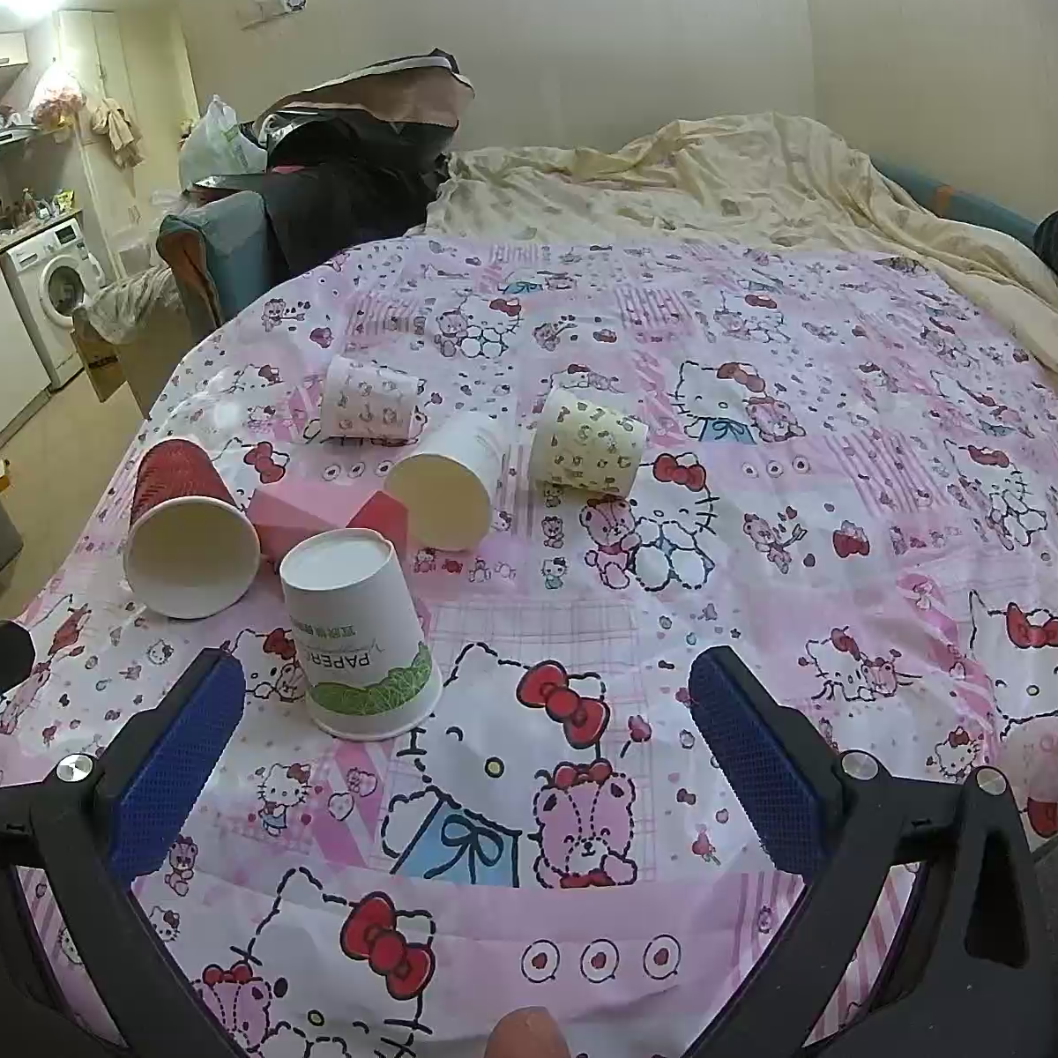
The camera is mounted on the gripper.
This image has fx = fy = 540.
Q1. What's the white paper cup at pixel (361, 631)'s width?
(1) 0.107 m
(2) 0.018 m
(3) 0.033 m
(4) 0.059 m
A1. 4

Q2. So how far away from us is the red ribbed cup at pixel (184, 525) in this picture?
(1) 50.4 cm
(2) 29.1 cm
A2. 2

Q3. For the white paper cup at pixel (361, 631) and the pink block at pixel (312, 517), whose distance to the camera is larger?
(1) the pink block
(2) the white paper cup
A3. 1

